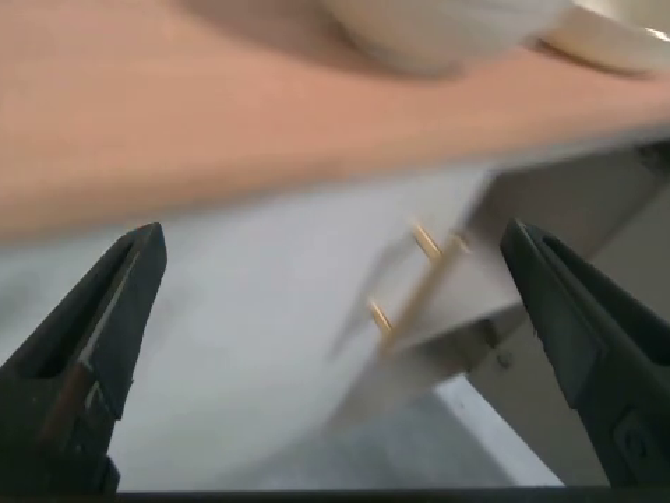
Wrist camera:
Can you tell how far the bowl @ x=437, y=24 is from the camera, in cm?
Around 19.6cm
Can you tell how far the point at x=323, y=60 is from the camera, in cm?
Around 21.5cm
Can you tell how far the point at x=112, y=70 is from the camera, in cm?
Around 16.2cm
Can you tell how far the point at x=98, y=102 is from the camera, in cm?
Around 14.4cm
